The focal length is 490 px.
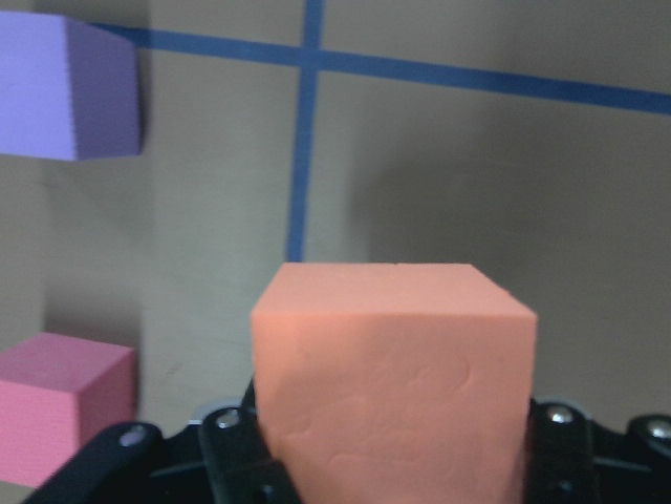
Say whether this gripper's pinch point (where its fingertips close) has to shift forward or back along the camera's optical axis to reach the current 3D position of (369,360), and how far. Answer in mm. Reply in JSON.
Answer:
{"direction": "back", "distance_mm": 55}

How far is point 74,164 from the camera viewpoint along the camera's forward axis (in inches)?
10.63

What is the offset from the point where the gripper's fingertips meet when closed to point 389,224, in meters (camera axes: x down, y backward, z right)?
(-0.052, -0.102, 0.013)

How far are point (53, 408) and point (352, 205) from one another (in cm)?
18.8

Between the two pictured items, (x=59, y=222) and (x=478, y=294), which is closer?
(x=478, y=294)

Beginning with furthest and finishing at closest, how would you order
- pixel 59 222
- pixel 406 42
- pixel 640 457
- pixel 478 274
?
pixel 59 222, pixel 406 42, pixel 478 274, pixel 640 457

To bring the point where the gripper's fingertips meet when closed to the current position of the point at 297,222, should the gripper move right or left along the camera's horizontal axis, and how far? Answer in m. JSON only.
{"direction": "left", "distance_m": 0.037}

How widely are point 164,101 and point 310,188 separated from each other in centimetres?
9.0

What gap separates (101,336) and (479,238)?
0.225 meters

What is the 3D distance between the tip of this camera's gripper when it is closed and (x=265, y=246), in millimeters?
130

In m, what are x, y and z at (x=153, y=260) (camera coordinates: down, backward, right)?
(0.006, -0.277, -0.108)

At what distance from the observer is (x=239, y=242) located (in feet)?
0.887

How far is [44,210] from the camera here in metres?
0.277

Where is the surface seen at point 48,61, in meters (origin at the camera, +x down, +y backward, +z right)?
(-0.085, -0.219, -0.132)

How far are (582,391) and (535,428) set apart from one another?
195 mm

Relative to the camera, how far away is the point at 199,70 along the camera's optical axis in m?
0.253

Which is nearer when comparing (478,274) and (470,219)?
(478,274)

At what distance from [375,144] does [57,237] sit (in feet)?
0.619

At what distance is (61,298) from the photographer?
0.943 feet

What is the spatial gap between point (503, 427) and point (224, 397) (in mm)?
217

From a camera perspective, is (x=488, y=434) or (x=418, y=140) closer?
(x=488, y=434)

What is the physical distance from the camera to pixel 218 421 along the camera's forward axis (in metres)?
0.107

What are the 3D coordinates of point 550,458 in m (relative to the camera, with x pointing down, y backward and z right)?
(0.041, -0.097, 0.041)

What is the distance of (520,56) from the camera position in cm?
23.8

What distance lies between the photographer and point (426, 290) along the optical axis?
0.400 ft

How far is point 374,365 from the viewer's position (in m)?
0.104

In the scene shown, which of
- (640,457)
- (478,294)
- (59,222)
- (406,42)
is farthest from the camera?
(59,222)
